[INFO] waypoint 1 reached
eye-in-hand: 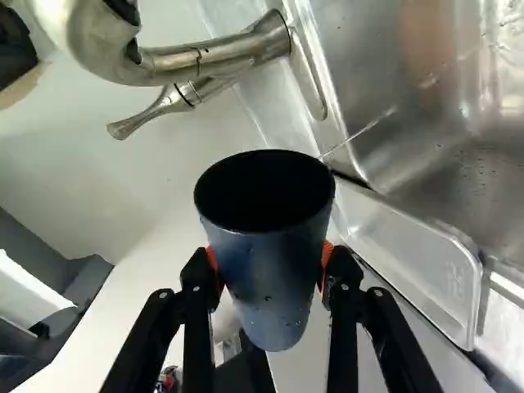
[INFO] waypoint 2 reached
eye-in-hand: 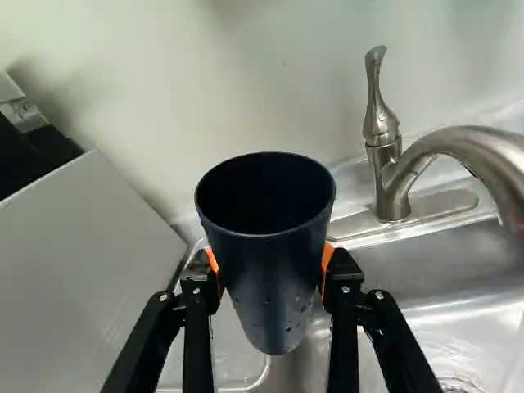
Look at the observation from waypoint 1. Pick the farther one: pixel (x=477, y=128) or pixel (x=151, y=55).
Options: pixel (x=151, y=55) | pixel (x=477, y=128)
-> pixel (x=477, y=128)
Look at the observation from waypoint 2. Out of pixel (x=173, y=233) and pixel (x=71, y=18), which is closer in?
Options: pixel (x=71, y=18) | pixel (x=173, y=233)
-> pixel (x=71, y=18)
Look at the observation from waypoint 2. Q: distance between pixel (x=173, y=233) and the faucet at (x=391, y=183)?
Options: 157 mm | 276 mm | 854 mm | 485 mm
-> 485 mm
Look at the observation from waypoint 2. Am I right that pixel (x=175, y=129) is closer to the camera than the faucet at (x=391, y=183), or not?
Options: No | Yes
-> No
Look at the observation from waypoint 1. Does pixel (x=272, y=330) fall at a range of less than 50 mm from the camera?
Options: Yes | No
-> No
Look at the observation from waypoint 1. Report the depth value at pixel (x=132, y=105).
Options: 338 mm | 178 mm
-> 338 mm
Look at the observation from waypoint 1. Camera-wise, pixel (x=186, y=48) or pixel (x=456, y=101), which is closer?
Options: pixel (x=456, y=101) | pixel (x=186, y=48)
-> pixel (x=186, y=48)
